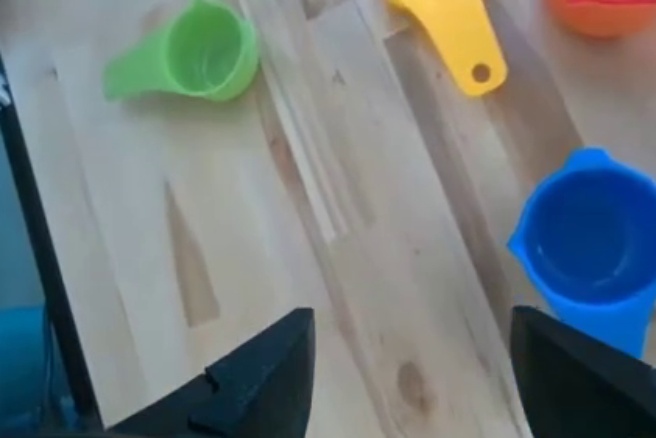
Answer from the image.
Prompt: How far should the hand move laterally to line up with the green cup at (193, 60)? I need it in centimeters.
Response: left by 14.2 cm

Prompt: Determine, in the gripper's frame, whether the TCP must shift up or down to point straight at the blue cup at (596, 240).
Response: down

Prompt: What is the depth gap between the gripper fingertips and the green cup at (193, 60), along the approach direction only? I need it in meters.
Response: 0.297 m

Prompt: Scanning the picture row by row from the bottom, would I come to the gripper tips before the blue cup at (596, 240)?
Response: yes

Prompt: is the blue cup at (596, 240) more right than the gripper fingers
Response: yes

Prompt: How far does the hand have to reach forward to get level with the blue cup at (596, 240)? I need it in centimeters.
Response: 18.2 cm

